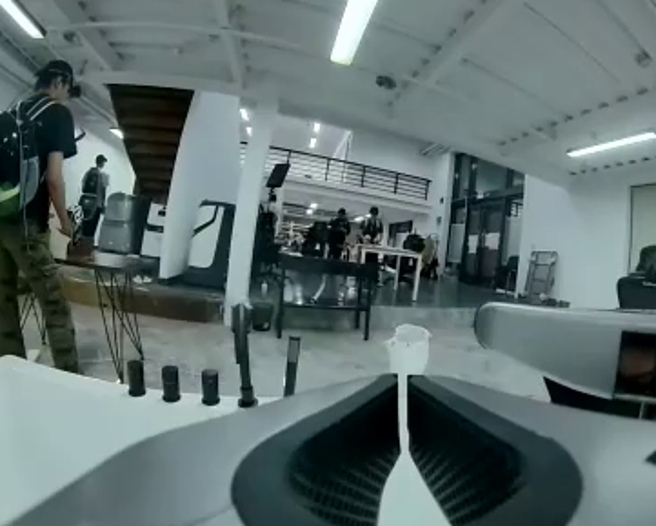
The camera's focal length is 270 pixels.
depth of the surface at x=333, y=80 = 2.85 m
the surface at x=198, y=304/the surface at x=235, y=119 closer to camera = The surface at x=198, y=304
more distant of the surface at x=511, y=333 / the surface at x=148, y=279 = The surface at x=148, y=279
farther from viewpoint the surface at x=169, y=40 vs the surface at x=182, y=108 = The surface at x=182, y=108
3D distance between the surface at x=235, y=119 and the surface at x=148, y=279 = 2.88 m
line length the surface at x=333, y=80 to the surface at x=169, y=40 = 1.89 m
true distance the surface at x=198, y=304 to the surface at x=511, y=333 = 3.35 m
